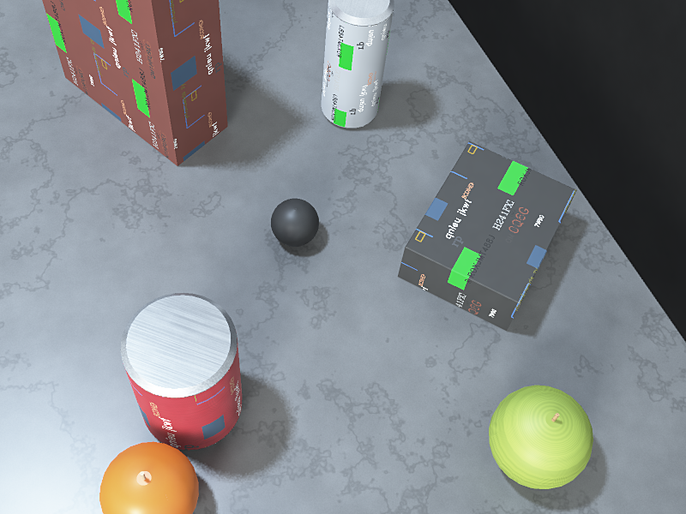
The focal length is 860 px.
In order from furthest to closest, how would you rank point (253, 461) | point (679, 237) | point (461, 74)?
point (679, 237), point (461, 74), point (253, 461)

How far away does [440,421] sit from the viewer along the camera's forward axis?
649 millimetres

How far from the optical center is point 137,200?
28.86 inches

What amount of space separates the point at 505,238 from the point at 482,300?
0.173 ft

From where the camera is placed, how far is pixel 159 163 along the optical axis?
755 mm

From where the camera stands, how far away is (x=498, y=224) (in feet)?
2.26

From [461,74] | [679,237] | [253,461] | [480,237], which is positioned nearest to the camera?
[253,461]

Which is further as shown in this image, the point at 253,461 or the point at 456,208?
the point at 456,208

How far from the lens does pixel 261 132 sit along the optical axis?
2.560 ft

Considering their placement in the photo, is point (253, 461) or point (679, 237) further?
point (679, 237)

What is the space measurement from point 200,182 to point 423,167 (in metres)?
0.20

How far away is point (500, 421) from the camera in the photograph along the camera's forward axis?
1.968 ft

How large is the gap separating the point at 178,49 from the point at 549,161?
0.35 metres

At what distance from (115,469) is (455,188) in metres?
0.34

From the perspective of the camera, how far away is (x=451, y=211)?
0.69 metres

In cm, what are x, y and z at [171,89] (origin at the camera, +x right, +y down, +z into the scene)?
(-13.5, -13.2, 67.5)

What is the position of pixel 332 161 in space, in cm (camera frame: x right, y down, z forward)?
(-1.0, -8.6, 76.9)

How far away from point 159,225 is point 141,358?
204 mm

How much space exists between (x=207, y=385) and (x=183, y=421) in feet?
0.16

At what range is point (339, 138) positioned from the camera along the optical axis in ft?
2.57

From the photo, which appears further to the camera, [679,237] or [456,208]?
[679,237]

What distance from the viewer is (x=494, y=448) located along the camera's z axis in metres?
0.60

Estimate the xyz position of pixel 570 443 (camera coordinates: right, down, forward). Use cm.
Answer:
(15.4, 12.6, 58.1)
